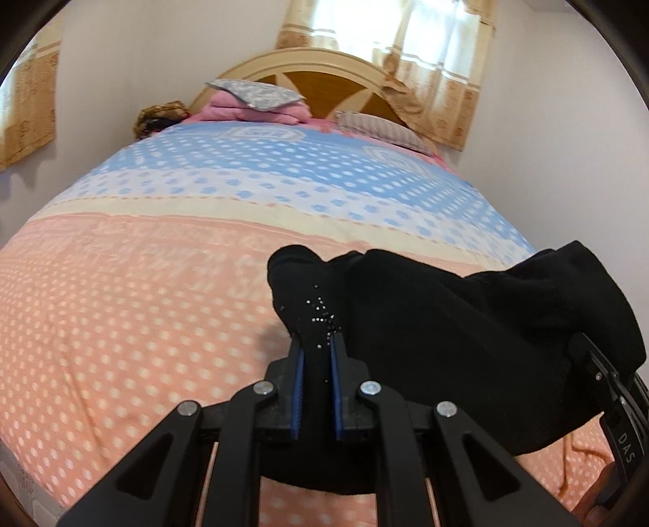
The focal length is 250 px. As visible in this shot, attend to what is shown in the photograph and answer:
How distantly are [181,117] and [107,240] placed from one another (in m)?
1.375

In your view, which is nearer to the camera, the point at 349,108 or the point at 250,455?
the point at 250,455

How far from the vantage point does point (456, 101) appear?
1.223 metres

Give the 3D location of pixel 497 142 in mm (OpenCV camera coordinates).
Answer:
(1440, -1081, 1375)

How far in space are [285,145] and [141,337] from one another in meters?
0.740

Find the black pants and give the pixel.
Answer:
(467,324)

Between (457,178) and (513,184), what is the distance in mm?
803

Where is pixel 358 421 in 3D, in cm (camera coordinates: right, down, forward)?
(1.2, 4.3, 6.5)

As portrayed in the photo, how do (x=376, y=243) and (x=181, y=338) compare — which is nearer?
(x=181, y=338)

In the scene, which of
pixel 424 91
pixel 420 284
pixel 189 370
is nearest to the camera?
pixel 420 284

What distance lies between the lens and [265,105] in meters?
0.966

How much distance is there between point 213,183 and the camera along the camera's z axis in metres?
0.441

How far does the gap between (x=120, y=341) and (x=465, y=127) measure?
6.951 ft

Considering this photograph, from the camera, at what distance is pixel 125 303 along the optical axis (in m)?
0.213

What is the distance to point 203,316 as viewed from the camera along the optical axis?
23.2 cm

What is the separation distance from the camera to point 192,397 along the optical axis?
17.0 centimetres

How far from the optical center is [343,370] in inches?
3.49

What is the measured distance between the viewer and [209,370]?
7.57 inches
